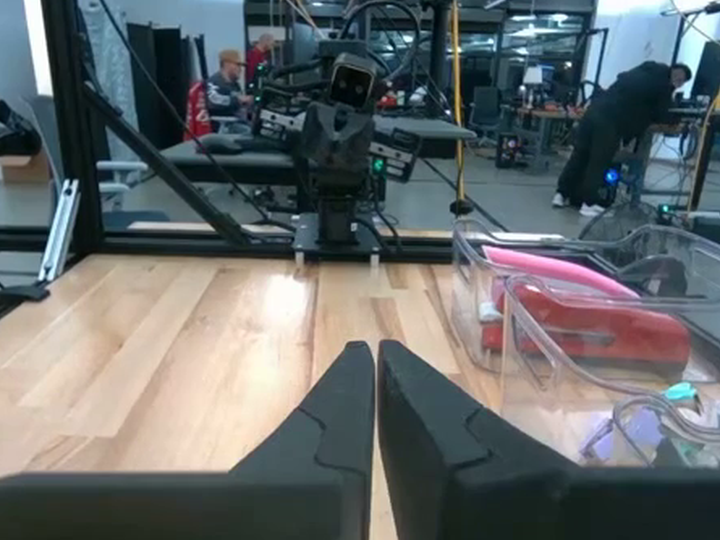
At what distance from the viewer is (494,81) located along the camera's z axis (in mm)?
5244

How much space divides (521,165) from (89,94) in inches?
205.49

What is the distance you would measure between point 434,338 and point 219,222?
370 millimetres

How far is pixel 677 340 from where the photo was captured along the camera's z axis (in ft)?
1.62

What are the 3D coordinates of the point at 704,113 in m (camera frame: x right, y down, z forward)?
(2.325, -1.056, 3.680)

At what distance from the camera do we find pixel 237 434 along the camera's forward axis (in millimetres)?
381

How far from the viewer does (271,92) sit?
0.57 meters

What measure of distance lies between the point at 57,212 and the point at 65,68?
18.7 centimetres

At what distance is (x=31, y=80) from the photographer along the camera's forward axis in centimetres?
506.7

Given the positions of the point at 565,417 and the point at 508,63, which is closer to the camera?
the point at 565,417

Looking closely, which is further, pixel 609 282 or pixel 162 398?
pixel 609 282

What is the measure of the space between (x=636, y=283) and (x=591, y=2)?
16.942ft

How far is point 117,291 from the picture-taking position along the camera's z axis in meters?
0.62

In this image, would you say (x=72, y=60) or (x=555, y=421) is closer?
(x=555, y=421)

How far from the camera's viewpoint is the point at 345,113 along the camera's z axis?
569 millimetres

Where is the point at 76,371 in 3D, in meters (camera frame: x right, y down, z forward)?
(-0.250, 0.089, 0.446)

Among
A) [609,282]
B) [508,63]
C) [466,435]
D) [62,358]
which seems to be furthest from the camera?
[508,63]

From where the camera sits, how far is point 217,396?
424 millimetres

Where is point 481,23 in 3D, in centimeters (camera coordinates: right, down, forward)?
(115.8, -237.0, 512.5)

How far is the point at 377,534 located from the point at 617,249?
603 millimetres

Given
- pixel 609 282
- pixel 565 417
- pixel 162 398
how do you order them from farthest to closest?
1. pixel 609 282
2. pixel 162 398
3. pixel 565 417

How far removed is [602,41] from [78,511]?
5.77 metres

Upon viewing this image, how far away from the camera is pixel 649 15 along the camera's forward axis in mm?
4764
